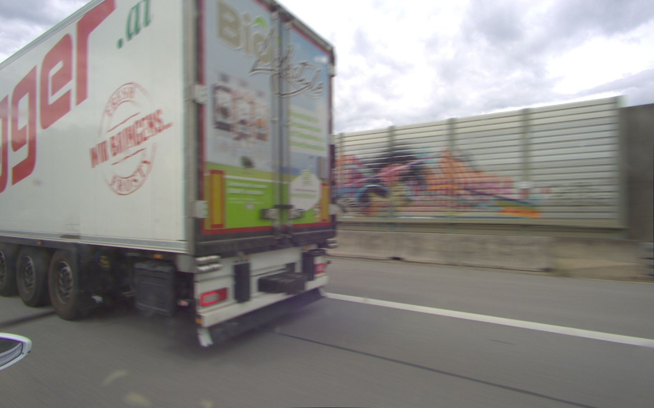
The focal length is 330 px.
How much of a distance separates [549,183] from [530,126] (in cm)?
158

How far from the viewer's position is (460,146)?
10.3 metres

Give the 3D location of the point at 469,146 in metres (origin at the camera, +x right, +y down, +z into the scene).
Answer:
(4.34, -1.87, 10.20)

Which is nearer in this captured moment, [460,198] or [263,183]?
[263,183]

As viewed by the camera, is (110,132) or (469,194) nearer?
(110,132)

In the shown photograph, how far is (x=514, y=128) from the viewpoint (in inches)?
377

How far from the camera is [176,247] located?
320cm

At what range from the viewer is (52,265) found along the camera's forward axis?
4984 mm

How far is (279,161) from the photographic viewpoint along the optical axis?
113 inches

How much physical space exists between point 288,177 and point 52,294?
463 cm

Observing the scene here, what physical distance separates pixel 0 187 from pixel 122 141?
13.1 feet

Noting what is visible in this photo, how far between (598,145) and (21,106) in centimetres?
1221

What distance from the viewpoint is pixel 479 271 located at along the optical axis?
8.46m

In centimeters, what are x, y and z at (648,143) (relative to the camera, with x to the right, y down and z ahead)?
(853, -170, 887)

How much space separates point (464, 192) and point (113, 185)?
30.3 feet

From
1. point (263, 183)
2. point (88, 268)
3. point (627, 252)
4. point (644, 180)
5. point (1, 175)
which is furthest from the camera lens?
point (644, 180)

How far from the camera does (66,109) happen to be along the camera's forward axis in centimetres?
442

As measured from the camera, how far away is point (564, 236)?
29.1 ft

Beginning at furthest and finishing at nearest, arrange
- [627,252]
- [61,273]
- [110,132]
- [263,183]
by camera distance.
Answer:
1. [627,252]
2. [61,273]
3. [110,132]
4. [263,183]

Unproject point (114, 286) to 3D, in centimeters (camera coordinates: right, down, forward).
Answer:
(-244, 84, 383)

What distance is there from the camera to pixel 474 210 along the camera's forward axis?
10.1 metres

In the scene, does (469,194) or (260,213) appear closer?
(260,213)

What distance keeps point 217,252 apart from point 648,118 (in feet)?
38.0
